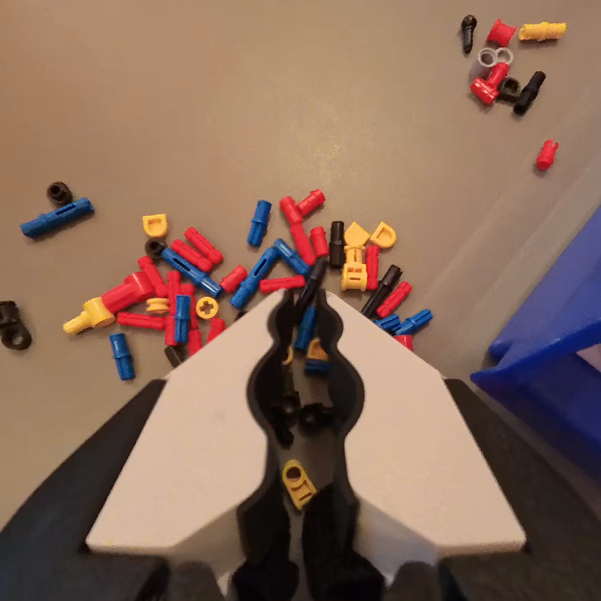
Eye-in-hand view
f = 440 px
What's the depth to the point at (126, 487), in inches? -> Looks like 2.7 in.
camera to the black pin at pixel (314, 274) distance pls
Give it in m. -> Looks like 0.153 m.
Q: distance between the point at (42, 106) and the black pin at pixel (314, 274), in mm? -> ~115 mm
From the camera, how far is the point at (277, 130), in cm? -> 16.8 cm or so.
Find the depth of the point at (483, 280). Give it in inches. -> The point at (483, 280) sits about 6.3 in away.
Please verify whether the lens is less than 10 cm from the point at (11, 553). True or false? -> true
